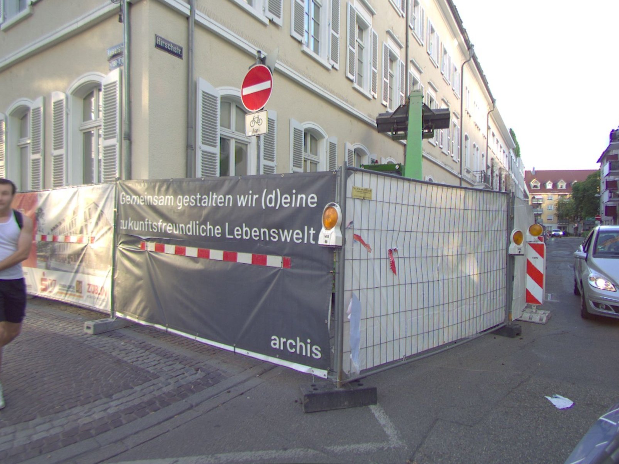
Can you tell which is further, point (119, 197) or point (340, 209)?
point (119, 197)

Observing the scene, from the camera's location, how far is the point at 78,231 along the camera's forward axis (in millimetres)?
5902

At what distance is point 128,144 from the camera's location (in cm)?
598

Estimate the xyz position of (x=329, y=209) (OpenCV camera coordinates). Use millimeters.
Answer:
(173, -191, 3418)

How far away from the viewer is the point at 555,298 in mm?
8247

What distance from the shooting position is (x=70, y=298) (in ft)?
19.7

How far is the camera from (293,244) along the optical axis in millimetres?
3588

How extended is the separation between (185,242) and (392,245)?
2347mm

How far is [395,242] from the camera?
3.86 metres

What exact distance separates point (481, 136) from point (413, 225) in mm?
32279

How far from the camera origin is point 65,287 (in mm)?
6078

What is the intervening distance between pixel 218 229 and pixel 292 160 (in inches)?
205

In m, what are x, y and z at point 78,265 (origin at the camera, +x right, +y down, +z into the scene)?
(-3.56, 0.50, 5.87)

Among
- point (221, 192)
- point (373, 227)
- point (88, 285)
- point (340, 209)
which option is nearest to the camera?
point (340, 209)

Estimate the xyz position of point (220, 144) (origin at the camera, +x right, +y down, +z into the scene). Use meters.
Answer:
(-1.72, -1.63, 7.35)

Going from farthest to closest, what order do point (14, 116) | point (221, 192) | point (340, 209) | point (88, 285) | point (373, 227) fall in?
1. point (14, 116)
2. point (88, 285)
3. point (221, 192)
4. point (373, 227)
5. point (340, 209)

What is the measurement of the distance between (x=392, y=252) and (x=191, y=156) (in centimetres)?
406

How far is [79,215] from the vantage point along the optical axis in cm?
586

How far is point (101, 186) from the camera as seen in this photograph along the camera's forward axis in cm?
545

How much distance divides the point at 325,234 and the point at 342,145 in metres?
8.33

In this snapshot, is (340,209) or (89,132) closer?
(340,209)

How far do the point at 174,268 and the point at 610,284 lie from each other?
21.8 ft
